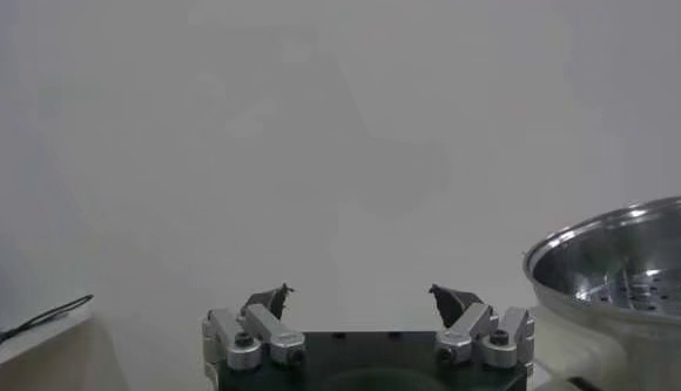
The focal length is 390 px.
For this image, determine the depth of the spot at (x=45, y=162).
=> It's 656 mm away.
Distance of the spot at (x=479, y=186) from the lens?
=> 655 mm or so.
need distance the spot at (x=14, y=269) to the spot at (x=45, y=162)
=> That's roughly 208 mm.
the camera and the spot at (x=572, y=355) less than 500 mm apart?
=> yes
